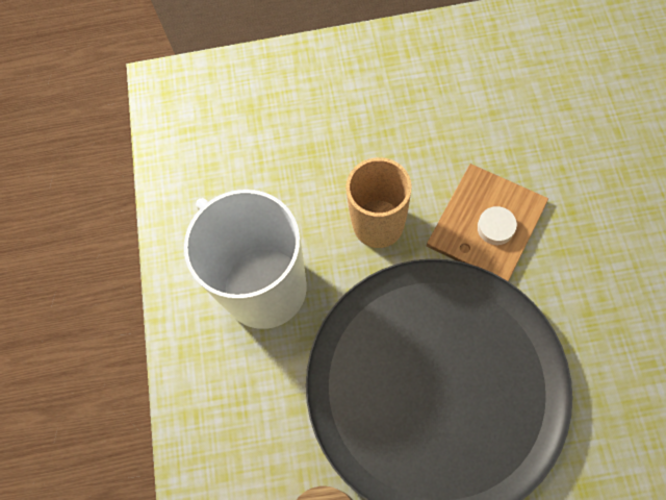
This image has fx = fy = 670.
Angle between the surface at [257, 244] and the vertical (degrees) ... 3°
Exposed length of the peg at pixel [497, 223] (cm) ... 1.2 centimeters
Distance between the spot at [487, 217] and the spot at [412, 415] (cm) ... 20.3 centimeters
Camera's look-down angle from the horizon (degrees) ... 69°
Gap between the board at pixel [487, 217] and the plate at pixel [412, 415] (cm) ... 0.6 centimeters
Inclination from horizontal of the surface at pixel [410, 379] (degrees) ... 0°
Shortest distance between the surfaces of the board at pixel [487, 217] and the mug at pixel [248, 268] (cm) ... 12.3 centimeters
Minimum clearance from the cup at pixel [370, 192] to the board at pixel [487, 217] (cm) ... 2.7 centimeters
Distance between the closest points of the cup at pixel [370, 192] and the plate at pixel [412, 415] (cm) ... 2.5 centimeters
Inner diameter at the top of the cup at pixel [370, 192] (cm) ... 5.2 centimeters
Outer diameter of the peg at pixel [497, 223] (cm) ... 3.6 centimeters
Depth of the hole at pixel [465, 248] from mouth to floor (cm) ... 0.5 centimeters
